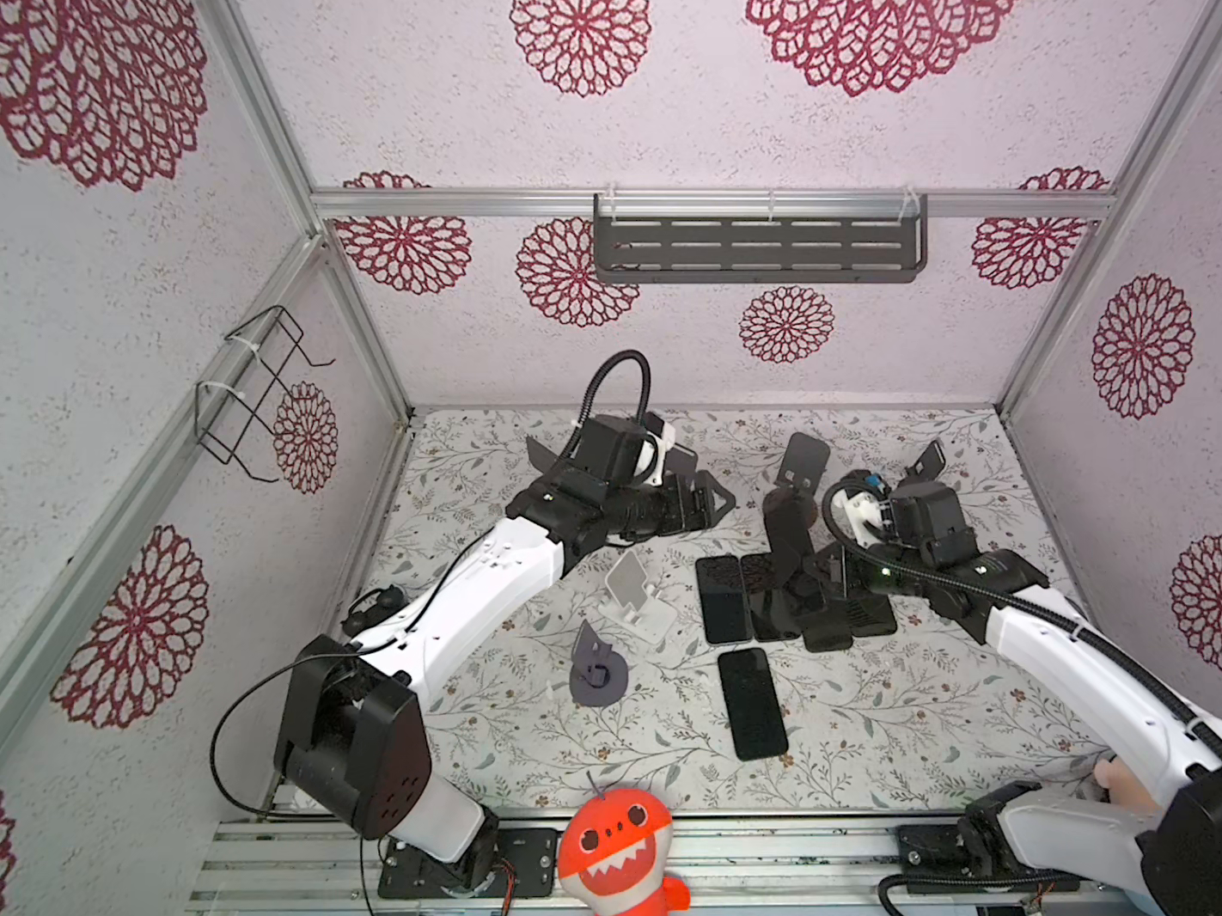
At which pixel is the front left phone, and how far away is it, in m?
(725, 609), 0.958 m
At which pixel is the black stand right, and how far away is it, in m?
(932, 459), 1.035 m
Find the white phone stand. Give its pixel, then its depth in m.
(638, 604), 0.931 m
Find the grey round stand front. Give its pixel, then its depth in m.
(599, 674), 0.849 m
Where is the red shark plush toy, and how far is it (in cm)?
(615, 837), 69.7 cm
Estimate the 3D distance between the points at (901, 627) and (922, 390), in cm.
52.9
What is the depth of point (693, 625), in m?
0.956
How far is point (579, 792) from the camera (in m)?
0.808
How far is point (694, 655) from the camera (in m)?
0.925
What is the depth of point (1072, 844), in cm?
56.1
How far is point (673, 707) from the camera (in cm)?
87.7
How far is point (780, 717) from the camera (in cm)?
86.2
